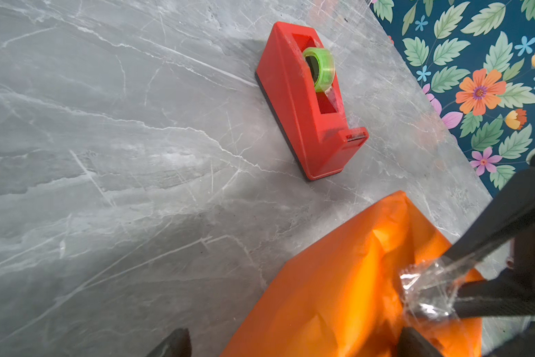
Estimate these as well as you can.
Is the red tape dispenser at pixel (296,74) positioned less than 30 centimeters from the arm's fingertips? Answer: Yep
